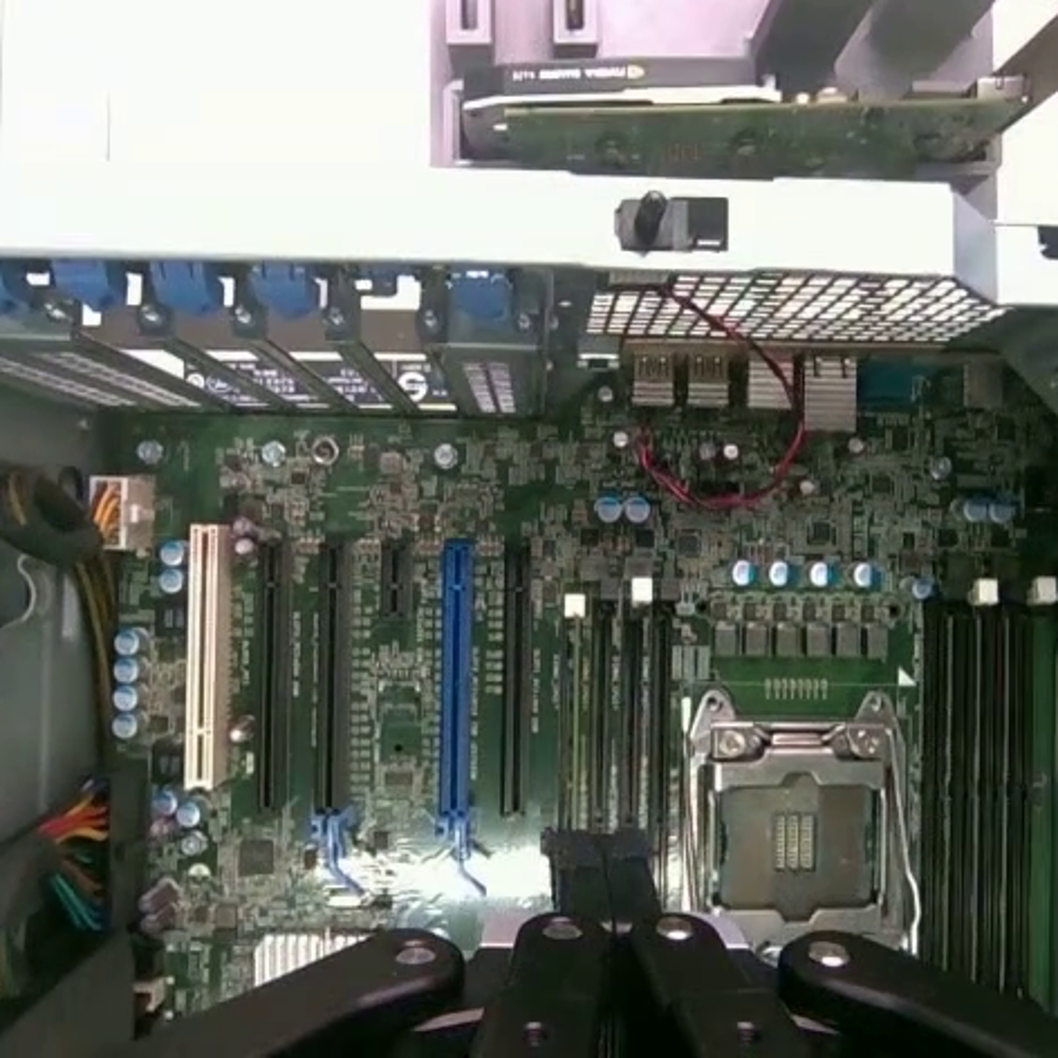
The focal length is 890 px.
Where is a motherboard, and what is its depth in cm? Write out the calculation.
Position in the image: (420, 644)
Endpoints: (114, 718), (1028, 653)
Size in pixels = sqrt((1028 - 114)^2 + (718 - 653)^2) = 916 px
Real size ≈ 31.2 cm
Distance from the camera = focal length * real size / size in pixels = 890 * 31.2 / 916 = 30.3 cm
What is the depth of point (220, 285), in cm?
19.0
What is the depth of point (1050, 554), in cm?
31.0
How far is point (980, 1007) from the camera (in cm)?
8.5
